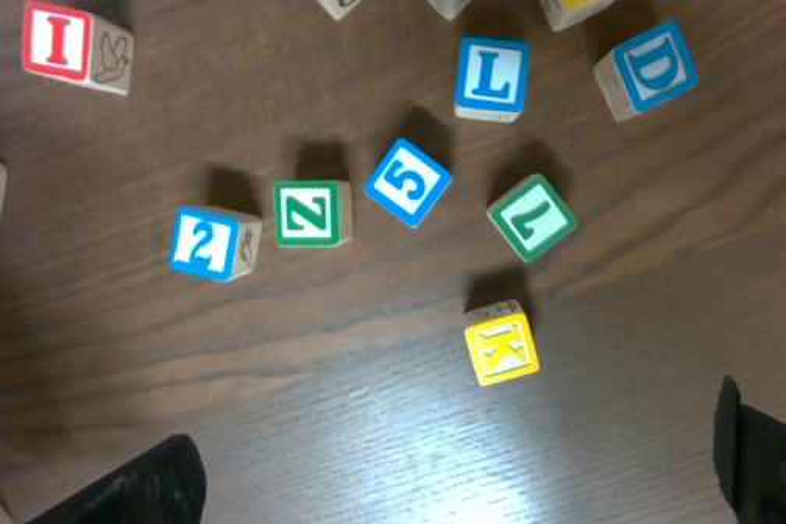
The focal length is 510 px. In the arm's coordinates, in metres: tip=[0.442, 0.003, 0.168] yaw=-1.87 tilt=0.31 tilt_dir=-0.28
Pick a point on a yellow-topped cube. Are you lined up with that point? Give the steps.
Yellow-topped cube: at (499, 334)
Going straight down, the gripper lands at: (448, 305)
Error right in the image ≈ 0.024 m
Error up in the image ≈ -0.008 m
Image right, in the arm's axes = (cos(yaw), sin(yaw)) = (cos(-1.87), sin(-1.87)) = (-0.295, -0.956)
Image up, in the arm's axes = (-sin(yaw), cos(yaw)) = (0.956, -0.295)
Move = error right × image right + error up × image up = 0.024 × (-0.295, -0.956) + (-0.008) × (0.956, -0.295) = (-0.015, -0.021) m
Target = tip + move = (0.442, 0.003) + (-0.015, -0.021) = (0.427, -0.018) m
Length of the move = √((-0.015)² + (-0.021)²) = 0.026 m
Lined up (within 0.02 m)? 0.026 ≥ 0.02, so no
